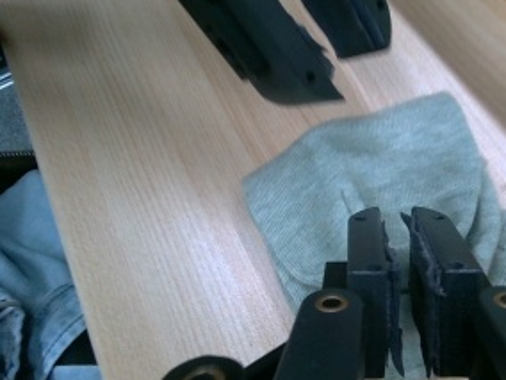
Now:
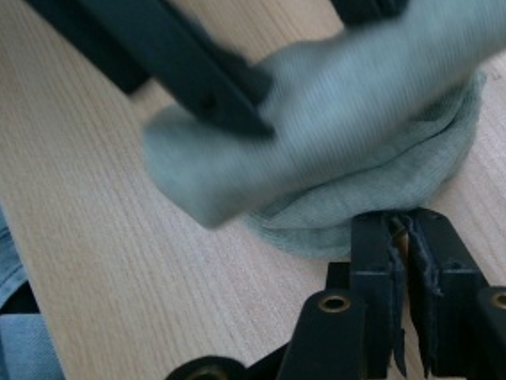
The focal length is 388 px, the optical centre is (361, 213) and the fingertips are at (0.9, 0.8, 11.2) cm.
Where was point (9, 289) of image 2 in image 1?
[65, 343]
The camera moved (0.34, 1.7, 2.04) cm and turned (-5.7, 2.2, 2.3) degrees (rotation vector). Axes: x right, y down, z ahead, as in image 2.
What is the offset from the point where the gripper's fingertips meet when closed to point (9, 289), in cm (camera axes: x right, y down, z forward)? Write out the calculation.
Same point in image 1: (65, 343)
Lens distortion: small
With the camera's turn undone = (65, 343) rotated by (5.7, -2.2, -2.3) degrees = (55, 316)
Disparity in x = 55 - 9 = 46 px
Pixels from centre = 55 - 361 = -306 px
Depth = (focal length * move right - pixels from centre * move ahead) / disparity = (388 * 0.34 - (-306) * 2.04) / 46 = (131.92 - (-624.24)) / 46 = 756.16 / 46 = 16.4 cm
Right of the camera = (x - centre x) * depth / focal length = (9 - 361) * 16.4 / 388 = -14.9 cm
Down from the camera = (y - centre y) * depth / focal length = (289 - 213) * 16.4 / 388 = 3.2 cm
Offset = (right, down, depth) - fingertips = (-14.9, 3.2, 16.4) - (0.9, 0.8, 11.2) = (-15.8, 2.4, 5.2) cm
Would the fingertips close on that exact spot? no
